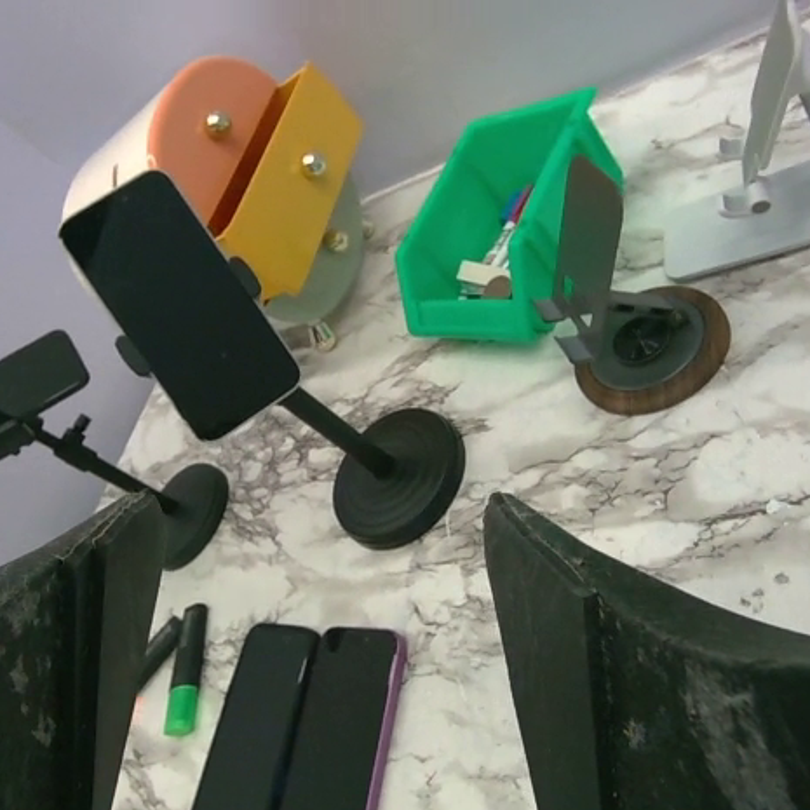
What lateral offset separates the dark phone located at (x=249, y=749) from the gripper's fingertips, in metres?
About 0.06m left.

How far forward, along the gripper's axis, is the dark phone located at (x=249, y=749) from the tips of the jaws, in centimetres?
5cm or so.

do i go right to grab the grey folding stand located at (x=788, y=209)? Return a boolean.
true

